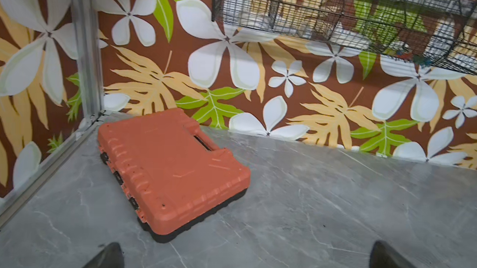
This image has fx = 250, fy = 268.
Side to side, the width of the orange tool case is about eight inches.
The orange tool case appears at a camera distance of sixteen inches.
